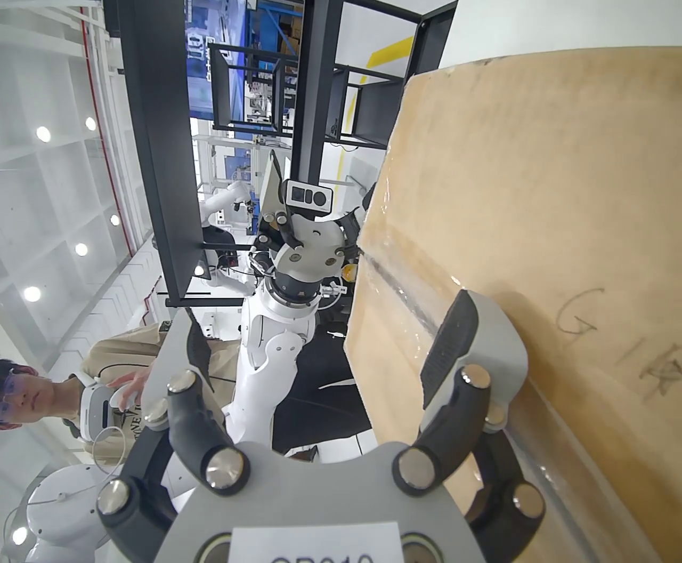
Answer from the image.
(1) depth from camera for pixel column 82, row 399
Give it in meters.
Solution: 0.617 meters
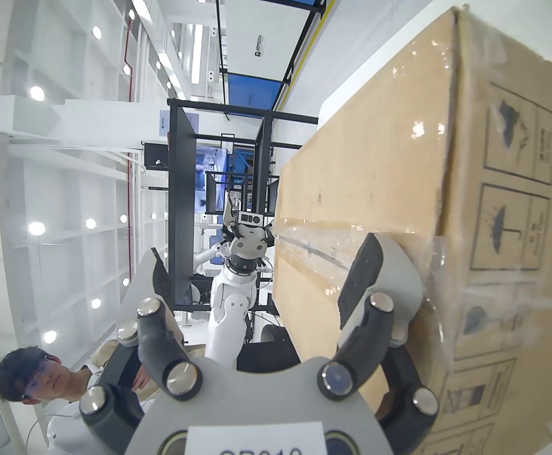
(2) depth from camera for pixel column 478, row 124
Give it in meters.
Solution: 0.070 meters
